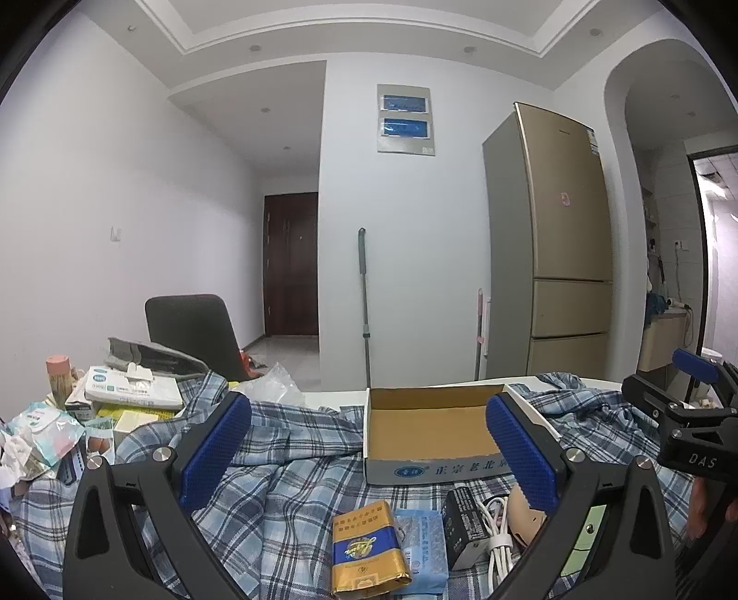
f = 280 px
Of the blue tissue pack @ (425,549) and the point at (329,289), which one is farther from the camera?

point at (329,289)

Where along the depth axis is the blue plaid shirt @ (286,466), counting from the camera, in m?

0.282

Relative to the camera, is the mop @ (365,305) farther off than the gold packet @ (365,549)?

Yes

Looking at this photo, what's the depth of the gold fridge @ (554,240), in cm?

98.2

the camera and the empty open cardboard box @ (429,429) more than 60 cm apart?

No

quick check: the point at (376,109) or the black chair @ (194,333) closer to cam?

black chair @ (194,333)

